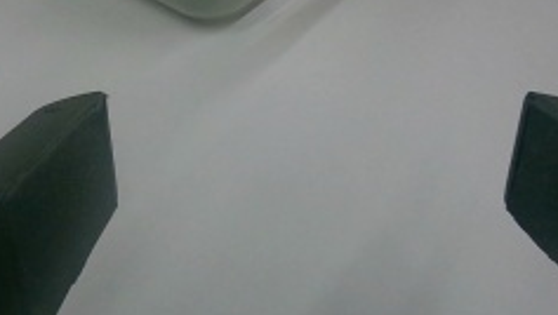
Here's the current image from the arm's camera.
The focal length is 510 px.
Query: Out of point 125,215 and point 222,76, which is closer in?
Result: Point 125,215
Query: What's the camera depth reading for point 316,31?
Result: Roughly 232 millimeters
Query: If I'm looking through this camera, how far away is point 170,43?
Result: Roughly 233 millimeters
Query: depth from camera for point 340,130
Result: Roughly 194 millimeters
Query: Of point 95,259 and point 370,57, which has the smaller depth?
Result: Point 95,259
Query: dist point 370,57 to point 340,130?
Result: Roughly 44 millimeters
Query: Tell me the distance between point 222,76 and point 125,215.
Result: Roughly 74 millimeters
